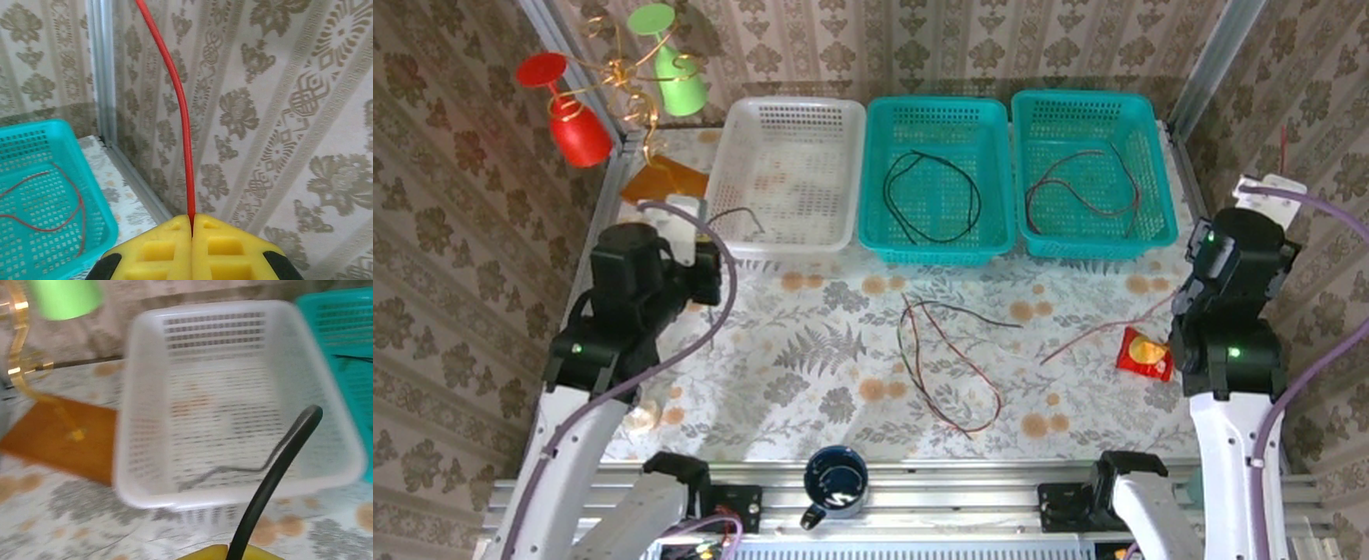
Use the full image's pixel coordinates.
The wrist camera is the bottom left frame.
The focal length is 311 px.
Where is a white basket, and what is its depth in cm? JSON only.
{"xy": [237, 493], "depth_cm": 30.6}
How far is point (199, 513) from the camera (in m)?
0.41
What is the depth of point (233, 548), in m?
0.08
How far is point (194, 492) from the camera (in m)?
0.31
